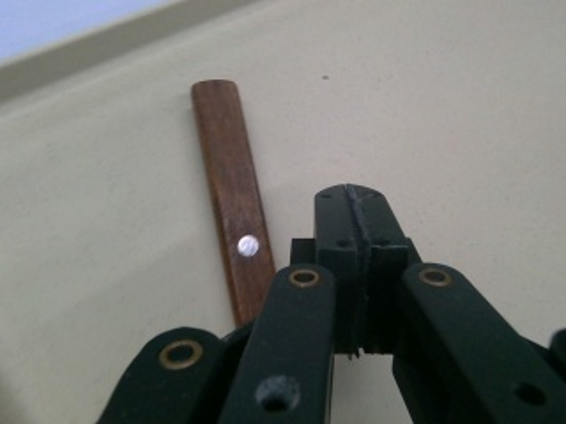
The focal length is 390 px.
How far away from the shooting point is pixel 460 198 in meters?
0.146

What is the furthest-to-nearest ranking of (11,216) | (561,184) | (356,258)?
(561,184) > (11,216) > (356,258)

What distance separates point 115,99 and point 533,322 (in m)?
0.168

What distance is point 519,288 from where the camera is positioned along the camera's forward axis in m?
0.136

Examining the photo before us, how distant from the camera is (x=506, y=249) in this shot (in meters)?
0.141

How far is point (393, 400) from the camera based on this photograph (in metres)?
0.112

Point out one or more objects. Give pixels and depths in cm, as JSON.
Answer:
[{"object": "wooden handle", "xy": [234, 207], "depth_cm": 12.0}]

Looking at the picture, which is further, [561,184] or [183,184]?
[561,184]

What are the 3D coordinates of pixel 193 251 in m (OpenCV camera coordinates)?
(-0.027, 0.012, 0.121)

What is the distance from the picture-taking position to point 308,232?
0.425 feet

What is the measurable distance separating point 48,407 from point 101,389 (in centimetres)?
1.2

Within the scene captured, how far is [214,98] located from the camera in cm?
13.5

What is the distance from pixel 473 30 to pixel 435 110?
0.062 m

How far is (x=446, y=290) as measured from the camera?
0.067 meters

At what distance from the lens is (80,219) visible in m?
0.120

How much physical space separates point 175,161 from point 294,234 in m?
0.047

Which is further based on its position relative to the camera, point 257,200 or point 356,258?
point 257,200

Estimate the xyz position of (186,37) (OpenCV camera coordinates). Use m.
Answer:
(-0.038, -0.068, 0.152)
